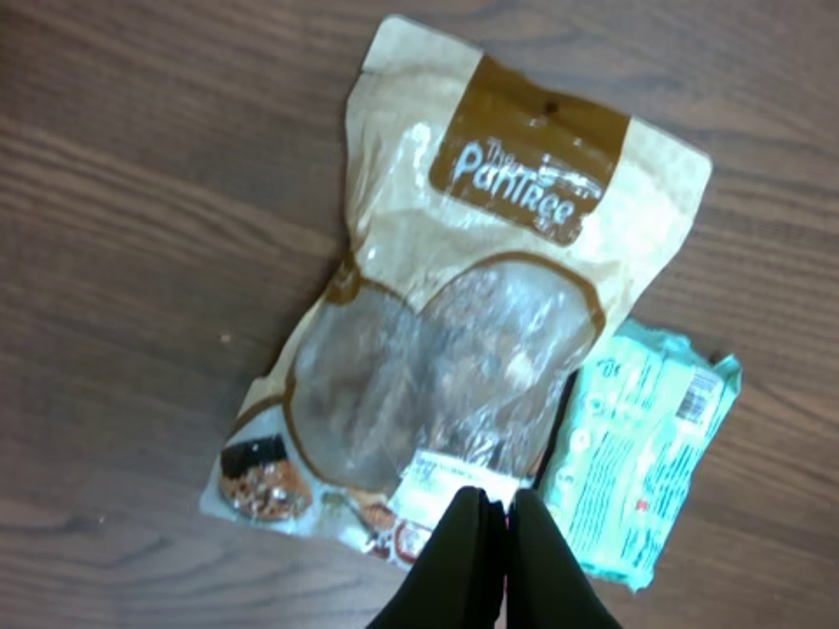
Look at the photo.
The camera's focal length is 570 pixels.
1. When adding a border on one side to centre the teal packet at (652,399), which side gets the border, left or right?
Right.
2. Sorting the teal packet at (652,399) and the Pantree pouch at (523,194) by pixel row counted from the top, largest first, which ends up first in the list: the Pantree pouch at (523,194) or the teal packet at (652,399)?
The teal packet.
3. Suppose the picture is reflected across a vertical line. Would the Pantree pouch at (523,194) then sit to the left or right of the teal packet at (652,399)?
Right.
